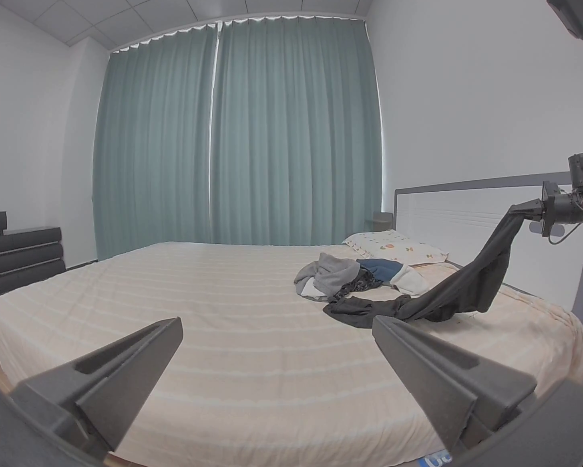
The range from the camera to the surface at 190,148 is 72 inches.
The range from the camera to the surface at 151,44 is 64 inches.
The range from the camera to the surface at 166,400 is 11 inches.
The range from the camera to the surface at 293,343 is 19 inches.
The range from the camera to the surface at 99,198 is 74 inches.
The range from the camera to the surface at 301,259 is 49 inches.
